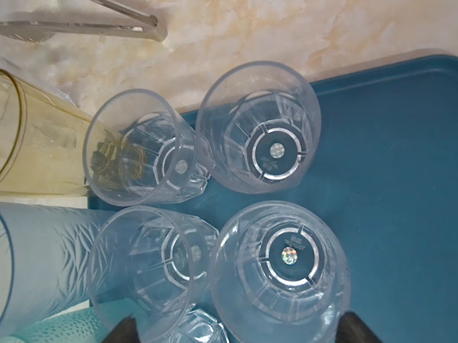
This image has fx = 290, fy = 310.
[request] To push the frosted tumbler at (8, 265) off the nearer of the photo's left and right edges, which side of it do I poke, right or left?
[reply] right
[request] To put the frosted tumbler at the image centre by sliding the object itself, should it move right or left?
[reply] right
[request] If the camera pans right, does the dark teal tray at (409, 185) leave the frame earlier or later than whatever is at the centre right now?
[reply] later
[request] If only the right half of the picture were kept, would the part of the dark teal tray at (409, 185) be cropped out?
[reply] no
